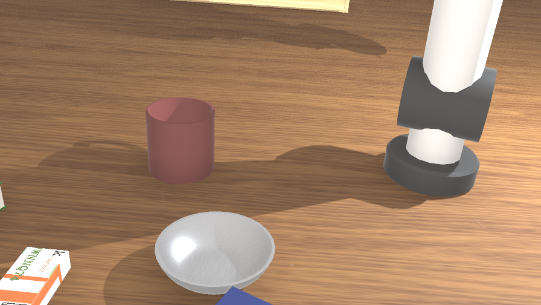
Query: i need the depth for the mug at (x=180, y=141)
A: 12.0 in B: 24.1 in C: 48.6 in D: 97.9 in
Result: B
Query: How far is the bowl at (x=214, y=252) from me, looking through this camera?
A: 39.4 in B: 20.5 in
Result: B
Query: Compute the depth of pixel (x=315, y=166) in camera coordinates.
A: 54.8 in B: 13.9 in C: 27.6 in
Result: C
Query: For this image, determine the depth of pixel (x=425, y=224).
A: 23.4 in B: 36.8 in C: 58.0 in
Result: A
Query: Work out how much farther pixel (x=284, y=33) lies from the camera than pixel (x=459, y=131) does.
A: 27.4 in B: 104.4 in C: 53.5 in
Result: A
